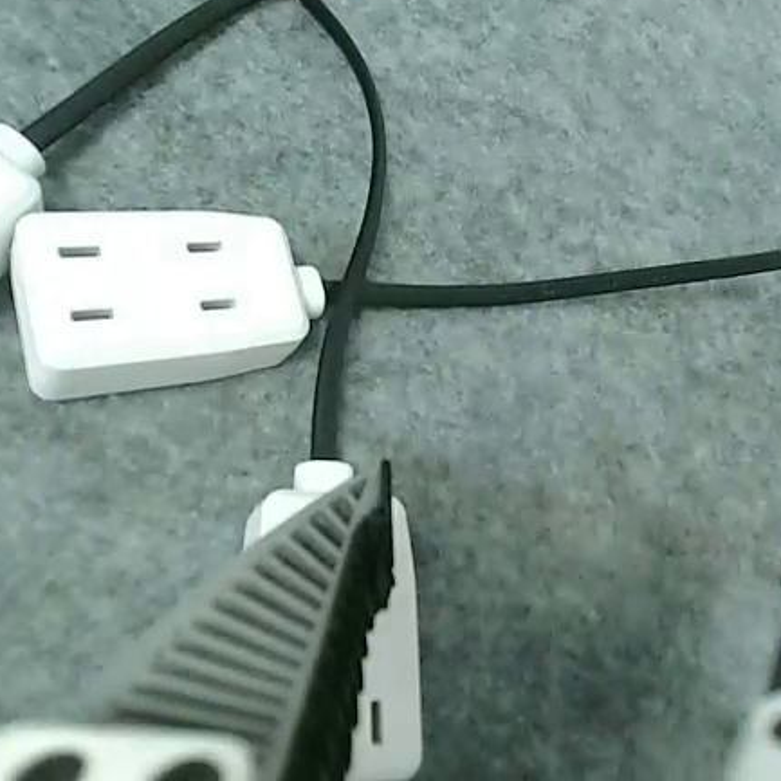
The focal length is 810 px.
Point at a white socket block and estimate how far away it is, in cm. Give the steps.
Location: (136, 302)
Edge pixels: (17, 310), (316, 273)
Size in pixels = sqrt((316 - 17)^2 + (310 - 273)^2) = 301 px
True size: about 5.6 cm
Depth = focal length * true size / size in pixels = 810 * 5.6 / 301 = 15.1 cm
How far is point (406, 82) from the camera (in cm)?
21.6
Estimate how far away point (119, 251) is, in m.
0.146
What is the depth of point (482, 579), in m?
0.177
